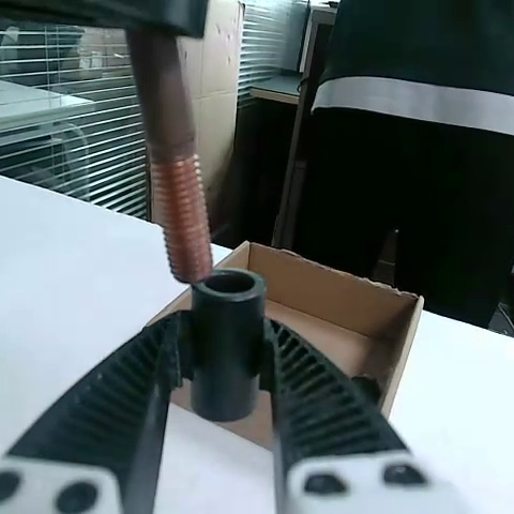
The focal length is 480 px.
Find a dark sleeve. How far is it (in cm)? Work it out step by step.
Location: (228, 365)
Endpoints: (211, 421), (237, 269)
Apparent size = √((237 − 211)² + (421 − 269)²) = 154 px
Real size ≈ 4.3 cm
Distance = focal length × real size / apparent size = 480 × 4.3 / 154 = 13.4 cm
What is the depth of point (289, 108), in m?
1.62
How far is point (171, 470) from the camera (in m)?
0.27
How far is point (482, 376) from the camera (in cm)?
38.2
